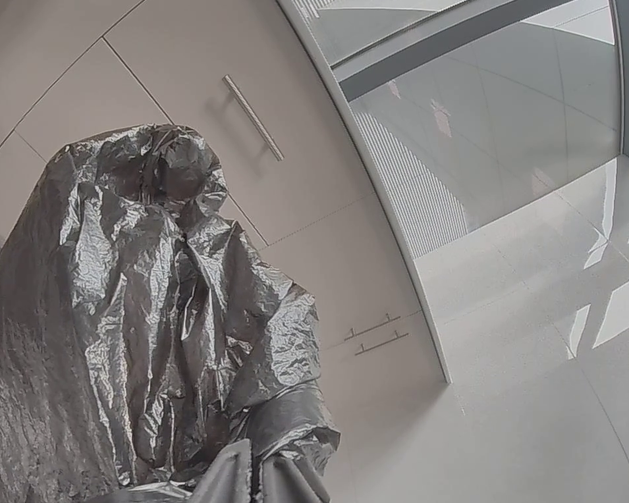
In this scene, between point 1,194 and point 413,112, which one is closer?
point 1,194

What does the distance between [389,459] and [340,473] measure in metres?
0.172

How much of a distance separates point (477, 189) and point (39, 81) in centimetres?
138.8

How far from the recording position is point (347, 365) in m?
0.948

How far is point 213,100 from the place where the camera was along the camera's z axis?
464 mm

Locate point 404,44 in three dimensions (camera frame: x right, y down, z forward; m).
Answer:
(0.260, -0.558, 0.856)

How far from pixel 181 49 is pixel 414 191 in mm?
1002

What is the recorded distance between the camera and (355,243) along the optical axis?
67.6 cm

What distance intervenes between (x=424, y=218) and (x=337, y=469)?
969 mm

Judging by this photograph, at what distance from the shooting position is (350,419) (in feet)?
3.734

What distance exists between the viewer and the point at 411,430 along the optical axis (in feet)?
3.360

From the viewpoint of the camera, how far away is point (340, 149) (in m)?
0.549

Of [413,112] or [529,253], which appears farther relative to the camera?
[529,253]

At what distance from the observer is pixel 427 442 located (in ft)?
3.202

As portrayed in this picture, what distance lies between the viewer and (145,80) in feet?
1.388

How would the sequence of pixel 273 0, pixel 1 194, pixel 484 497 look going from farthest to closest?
1. pixel 484 497
2. pixel 1 194
3. pixel 273 0

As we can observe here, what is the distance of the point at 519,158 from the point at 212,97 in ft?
4.052

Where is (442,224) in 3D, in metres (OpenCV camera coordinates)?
(0.525, -0.111, 1.384)

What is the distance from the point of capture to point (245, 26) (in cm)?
40.9

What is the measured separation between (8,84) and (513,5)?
1.200m

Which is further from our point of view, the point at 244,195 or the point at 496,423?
the point at 496,423

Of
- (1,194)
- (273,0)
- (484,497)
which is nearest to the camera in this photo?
(273,0)

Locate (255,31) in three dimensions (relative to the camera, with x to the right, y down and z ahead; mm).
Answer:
(-69, -300, 417)
